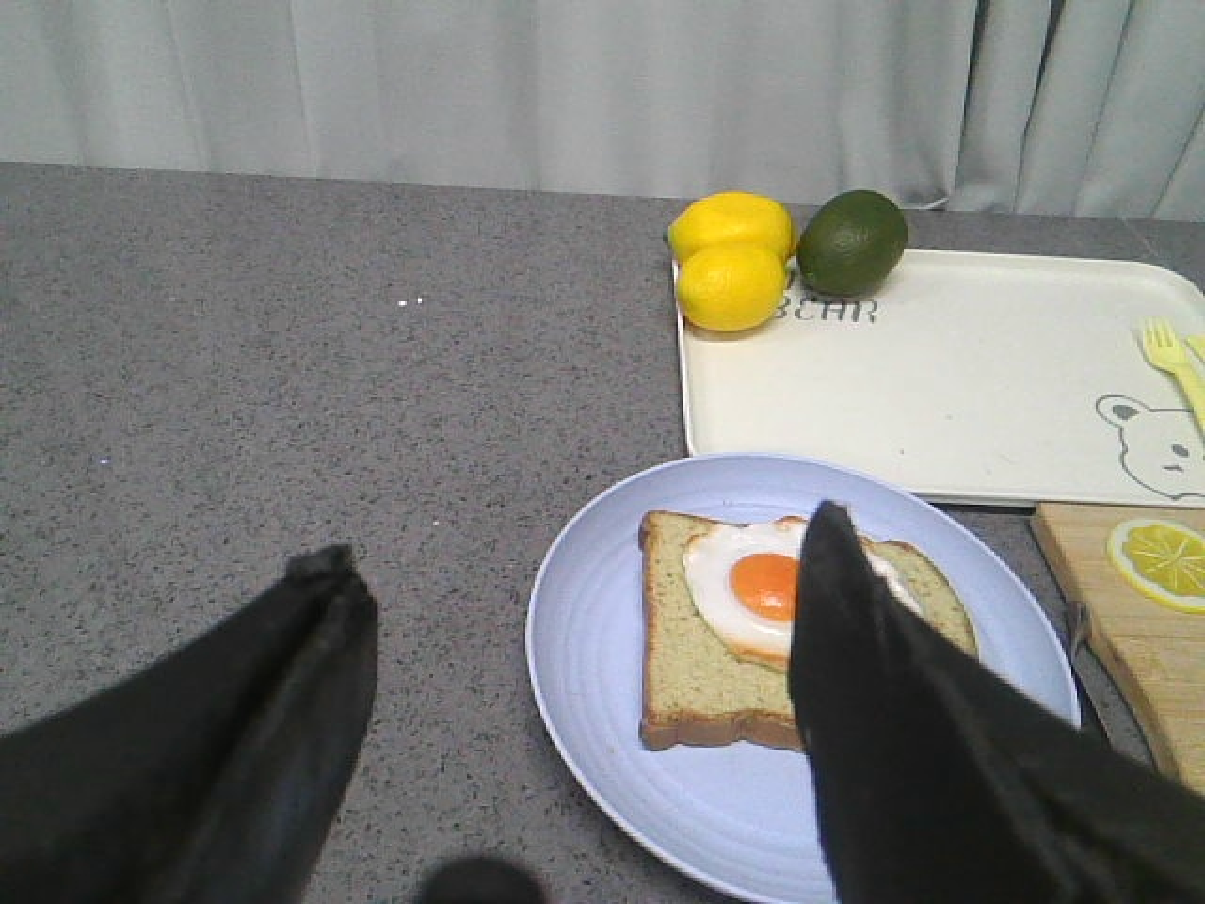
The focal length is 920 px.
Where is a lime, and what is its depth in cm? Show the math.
Location: (855, 236)
Opposite edges: (819, 293), (883, 196)
Apparent size = √((883 − 819)² + (293 − 196)²) = 116 px
Physical size ≈ 7.8 cm
Depth = focal length × physical size ÷ apparent size = 920 × 7.8 ÷ 116 = 61.9 cm
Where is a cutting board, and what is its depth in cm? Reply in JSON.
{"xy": [1149, 645], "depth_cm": 40.9}
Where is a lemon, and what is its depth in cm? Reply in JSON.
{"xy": [1156, 554], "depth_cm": 44.7}
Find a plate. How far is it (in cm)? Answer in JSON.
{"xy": [725, 814], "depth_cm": 35.6}
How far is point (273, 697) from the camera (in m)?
0.08
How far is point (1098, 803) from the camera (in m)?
0.07
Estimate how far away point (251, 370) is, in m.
0.56
